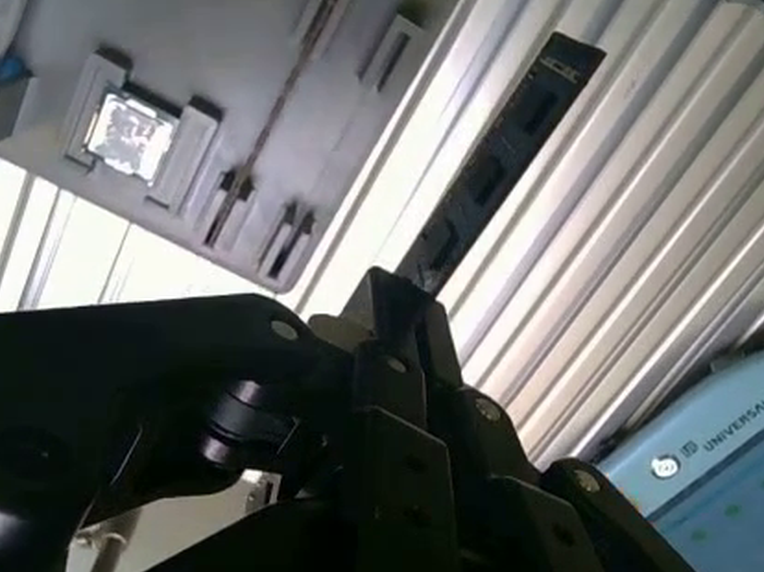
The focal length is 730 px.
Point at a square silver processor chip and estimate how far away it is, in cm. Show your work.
Position in the image: (128, 135)
Edge pixels: (95, 120), (167, 153)
Size in pixels = √((167 − 95)² + (153 − 120)²) = 79 px
True size ≈ 3.6 cm
Distance from the camera = focal length × true size ÷ size in pixels = 730 × 3.6 ÷ 79 = 33.3 cm
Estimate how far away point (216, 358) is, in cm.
9.8
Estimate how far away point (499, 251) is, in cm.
40.1
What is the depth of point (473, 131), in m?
0.370
